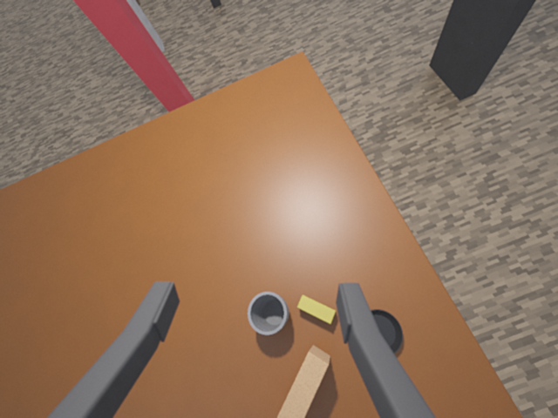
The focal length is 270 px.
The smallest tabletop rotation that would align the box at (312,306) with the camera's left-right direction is 25°.
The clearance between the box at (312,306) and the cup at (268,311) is 13 millimeters.
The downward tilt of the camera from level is 67°.
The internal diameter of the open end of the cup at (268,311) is 50 millimeters.
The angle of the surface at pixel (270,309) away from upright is 90°.
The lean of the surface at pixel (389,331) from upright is 90°.
